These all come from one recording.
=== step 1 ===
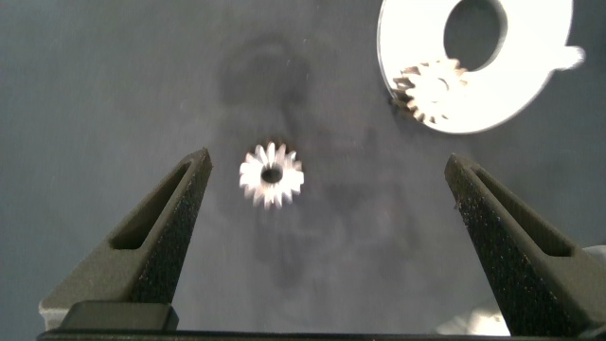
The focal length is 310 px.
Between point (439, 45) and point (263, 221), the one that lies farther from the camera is point (263, 221).
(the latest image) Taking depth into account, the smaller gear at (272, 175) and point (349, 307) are six inches apart.
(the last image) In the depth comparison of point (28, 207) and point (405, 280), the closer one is point (28, 207).
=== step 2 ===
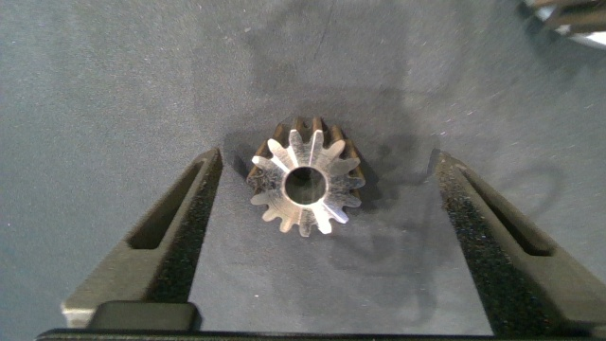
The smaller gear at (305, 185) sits five inches from the camera.
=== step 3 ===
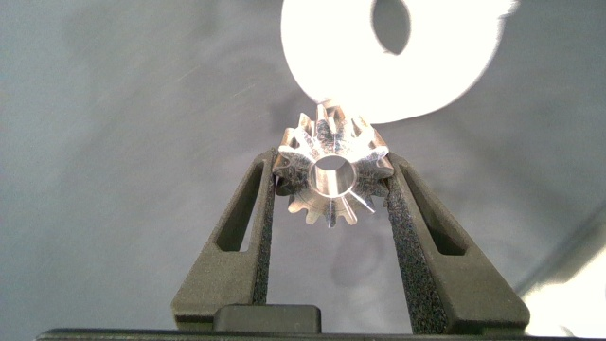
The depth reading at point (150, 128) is nine inches.
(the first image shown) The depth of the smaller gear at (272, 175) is eight inches.
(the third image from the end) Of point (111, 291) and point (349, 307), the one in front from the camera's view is point (111, 291).
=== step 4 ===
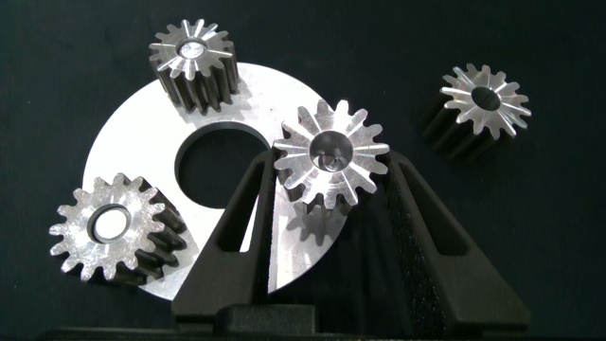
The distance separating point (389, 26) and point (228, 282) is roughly nine inches.
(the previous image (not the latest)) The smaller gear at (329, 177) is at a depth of five inches.
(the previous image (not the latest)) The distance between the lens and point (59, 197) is ten inches.
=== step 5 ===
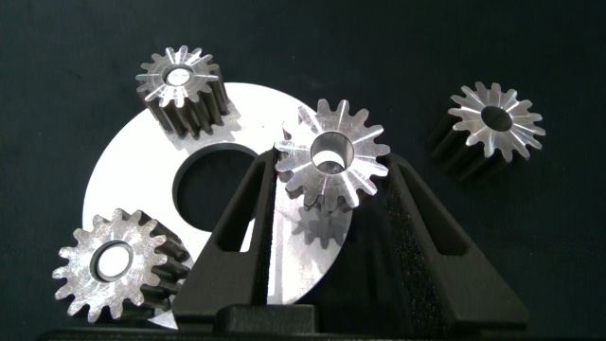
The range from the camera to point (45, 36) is eight inches.
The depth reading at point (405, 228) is four inches.
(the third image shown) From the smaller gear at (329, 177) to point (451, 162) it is seven inches.
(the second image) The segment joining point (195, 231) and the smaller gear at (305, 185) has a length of two inches.
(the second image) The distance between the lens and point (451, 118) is five inches.
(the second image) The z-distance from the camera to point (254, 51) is five inches.
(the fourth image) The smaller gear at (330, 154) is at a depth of five inches.
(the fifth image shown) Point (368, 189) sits four inches from the camera.
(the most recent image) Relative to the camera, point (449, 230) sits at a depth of three inches.
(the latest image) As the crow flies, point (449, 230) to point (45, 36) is ten inches.
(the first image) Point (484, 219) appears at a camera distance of four inches.
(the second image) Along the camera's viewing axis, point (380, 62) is five inches out.
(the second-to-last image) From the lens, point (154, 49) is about six inches away.
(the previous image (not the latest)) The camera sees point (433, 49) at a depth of nine inches.
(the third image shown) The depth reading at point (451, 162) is ten inches.
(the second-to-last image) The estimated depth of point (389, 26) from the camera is nine inches.
